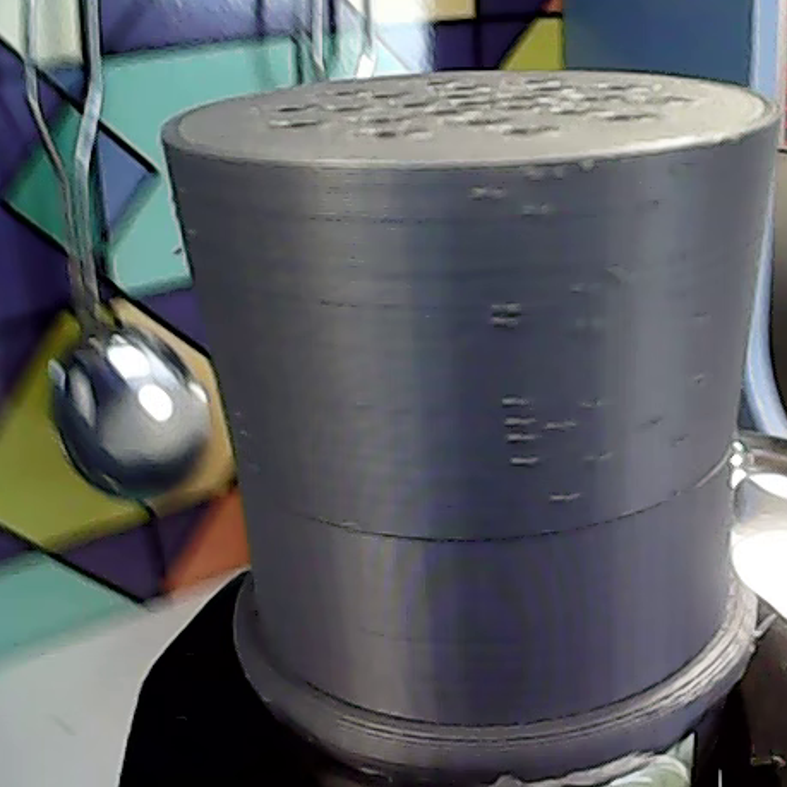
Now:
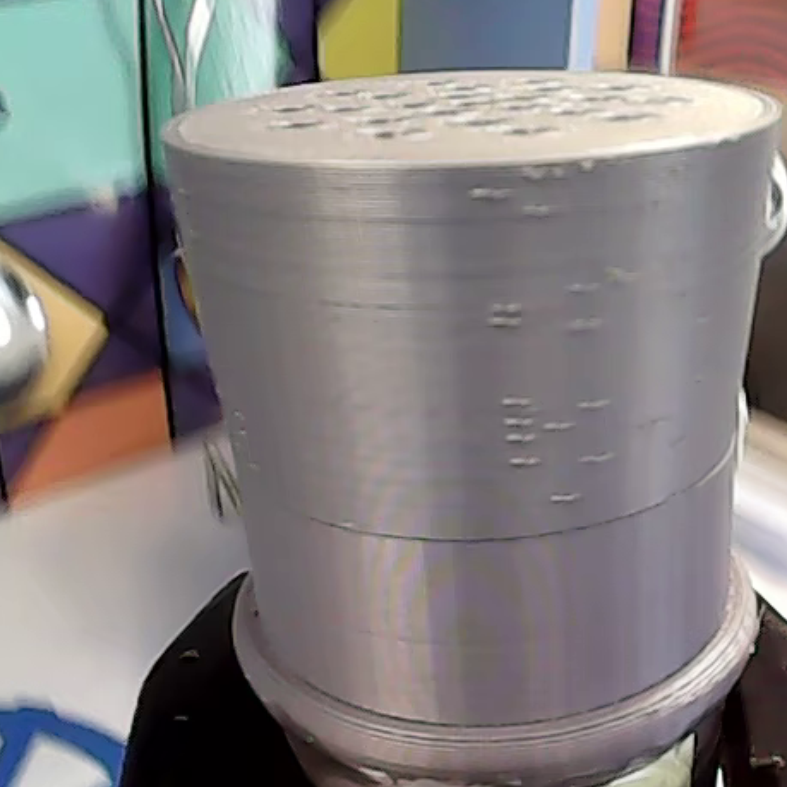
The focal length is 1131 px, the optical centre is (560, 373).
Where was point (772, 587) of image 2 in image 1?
out of view
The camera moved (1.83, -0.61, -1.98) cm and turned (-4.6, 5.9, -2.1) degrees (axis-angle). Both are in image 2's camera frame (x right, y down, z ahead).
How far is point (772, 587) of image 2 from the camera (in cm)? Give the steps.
Same point in image 1: out of view, so can't triangulate
Depth by eye: about 29.5 cm
